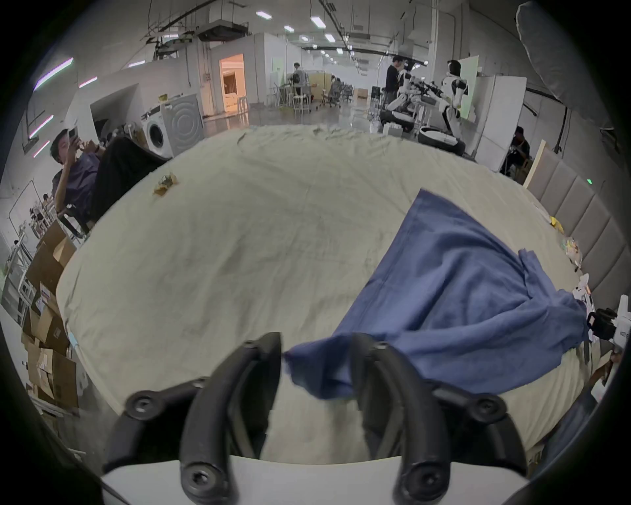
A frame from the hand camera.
depth from camera for the spot at pixel <333, 158>
A. 827 millimetres
B. 488 millimetres
C. 2376 millimetres
D. 1402 millimetres
B. 488 millimetres
Say which is more distant from the camera: the spot at pixel <363, 108> or the spot at pixel <346, 275>.
A. the spot at pixel <363, 108>
B. the spot at pixel <346, 275>
A. the spot at pixel <363, 108>
I'd like to know which is nearer the camera: the spot at pixel <290, 298> or the spot at pixel <336, 254>.
A. the spot at pixel <290, 298>
B. the spot at pixel <336, 254>
A. the spot at pixel <290, 298>
Any idea how far the spot at pixel <290, 298> is from the spot at pixel <384, 325>?
A. 113 millimetres
B. 242 millimetres
C. 516 millimetres
D. 1102 millimetres
A. 113 millimetres
How far is the spot at pixel <336, 254> located from the spot at pixel <323, 336>?
A. 221 millimetres
B. 114 millimetres
B. 114 millimetres
I'd like the distance from the camera to the spot at pixel <323, 336>.
A. 86 millimetres
B. 185 millimetres
B. 185 millimetres
What depth does the camera see the spot at pixel <384, 325> at?
A. 57 millimetres
B. 104 millimetres
C. 190 millimetres
D. 347 millimetres
C. 190 millimetres
